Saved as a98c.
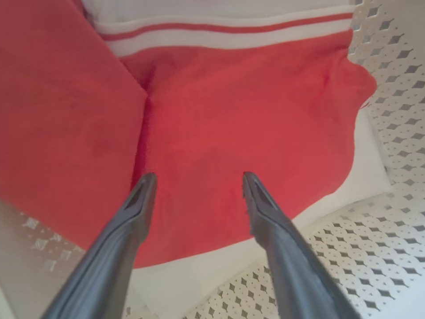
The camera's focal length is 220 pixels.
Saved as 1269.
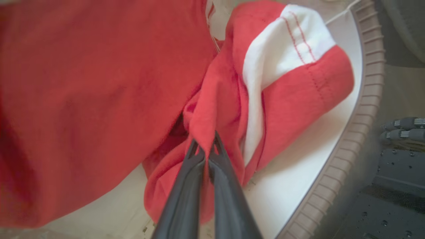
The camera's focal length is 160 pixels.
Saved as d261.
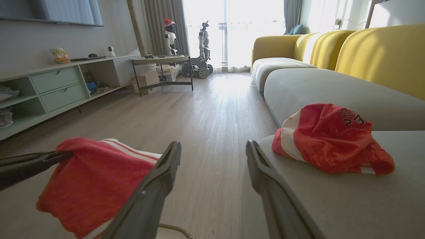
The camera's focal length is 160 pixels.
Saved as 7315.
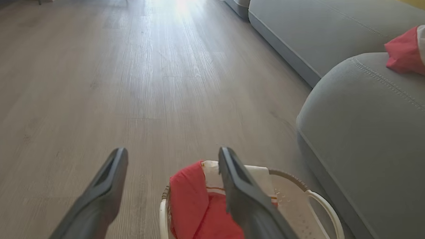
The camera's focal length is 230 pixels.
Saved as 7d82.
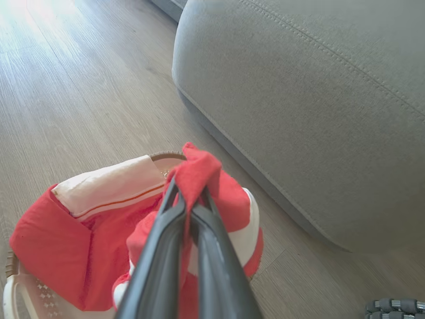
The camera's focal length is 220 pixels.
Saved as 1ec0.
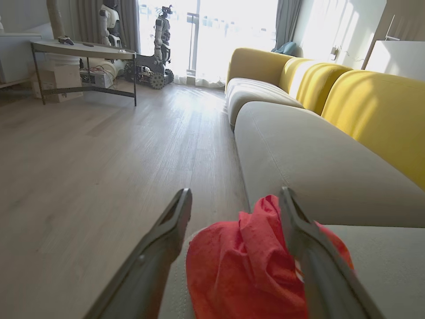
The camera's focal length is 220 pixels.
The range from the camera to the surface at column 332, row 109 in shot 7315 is 22.9 inches.
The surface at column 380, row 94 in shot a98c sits 6.6 inches from the camera.
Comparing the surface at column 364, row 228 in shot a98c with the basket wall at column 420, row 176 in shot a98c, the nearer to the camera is the basket wall at column 420, row 176 in shot a98c.
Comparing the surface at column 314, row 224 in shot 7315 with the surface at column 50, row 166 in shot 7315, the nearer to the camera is the surface at column 314, row 224 in shot 7315.
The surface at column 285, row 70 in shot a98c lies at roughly 5.9 inches from the camera.
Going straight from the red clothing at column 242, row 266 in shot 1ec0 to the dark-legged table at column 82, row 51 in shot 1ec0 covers 82.1 inches.
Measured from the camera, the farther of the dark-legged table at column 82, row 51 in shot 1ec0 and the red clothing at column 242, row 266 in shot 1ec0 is the dark-legged table.
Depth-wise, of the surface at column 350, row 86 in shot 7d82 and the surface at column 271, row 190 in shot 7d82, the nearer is the surface at column 350, row 86 in shot 7d82.
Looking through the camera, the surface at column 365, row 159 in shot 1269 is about 12.7 inches away.
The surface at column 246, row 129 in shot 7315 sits 33.2 inches from the camera.
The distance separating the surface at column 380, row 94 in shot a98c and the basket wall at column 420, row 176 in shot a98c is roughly 2.7 inches.
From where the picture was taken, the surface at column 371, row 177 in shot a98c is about 7.8 inches away.
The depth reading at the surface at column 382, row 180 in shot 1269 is 10.9 inches.
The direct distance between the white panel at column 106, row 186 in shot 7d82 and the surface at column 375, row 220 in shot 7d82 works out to 15.6 inches.
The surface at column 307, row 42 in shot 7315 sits 42.7 inches from the camera.
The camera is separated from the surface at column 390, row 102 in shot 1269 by 14.0 inches.
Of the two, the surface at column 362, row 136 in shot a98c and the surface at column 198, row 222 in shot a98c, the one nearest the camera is the surface at column 198, row 222 in shot a98c.
